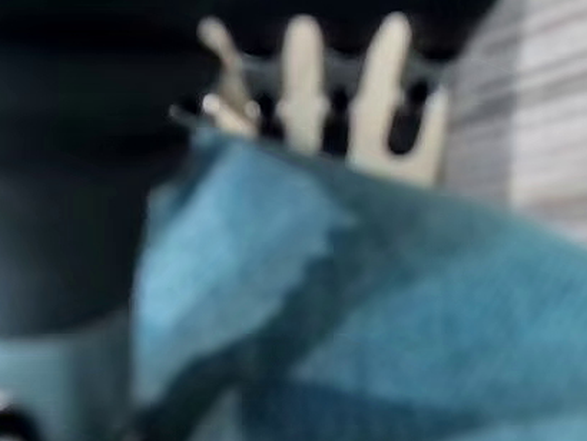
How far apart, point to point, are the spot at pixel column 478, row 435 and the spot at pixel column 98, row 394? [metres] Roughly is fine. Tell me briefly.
Approximately 0.06 m.
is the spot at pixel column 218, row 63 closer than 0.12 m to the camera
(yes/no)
yes
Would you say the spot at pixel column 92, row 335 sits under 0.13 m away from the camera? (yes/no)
yes
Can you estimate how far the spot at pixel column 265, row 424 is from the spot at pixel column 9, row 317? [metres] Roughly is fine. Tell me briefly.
Around 0.04 m.
